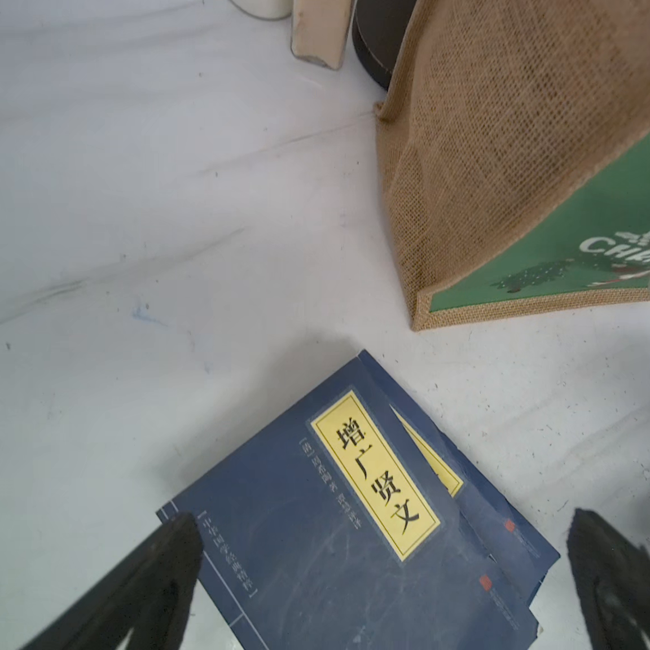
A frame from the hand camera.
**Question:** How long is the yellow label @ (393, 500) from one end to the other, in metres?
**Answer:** 0.091 metres.

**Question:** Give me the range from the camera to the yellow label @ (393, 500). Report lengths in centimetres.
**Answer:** 22.2 centimetres.

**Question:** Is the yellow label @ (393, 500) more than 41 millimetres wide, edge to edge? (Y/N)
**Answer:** N.

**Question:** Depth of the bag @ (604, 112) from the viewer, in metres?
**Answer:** 0.120 metres.

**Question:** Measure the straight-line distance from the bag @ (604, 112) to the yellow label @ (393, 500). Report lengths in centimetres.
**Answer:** 20.2 centimetres.

